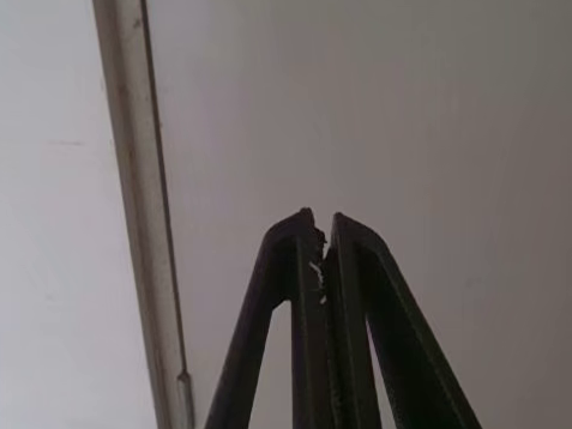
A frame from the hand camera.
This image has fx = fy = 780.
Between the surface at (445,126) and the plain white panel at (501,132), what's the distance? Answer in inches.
1.9 in
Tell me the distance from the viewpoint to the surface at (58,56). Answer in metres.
0.650 m
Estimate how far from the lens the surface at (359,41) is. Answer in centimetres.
65.3 cm
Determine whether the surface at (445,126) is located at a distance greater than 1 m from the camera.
no
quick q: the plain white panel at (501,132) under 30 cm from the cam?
no
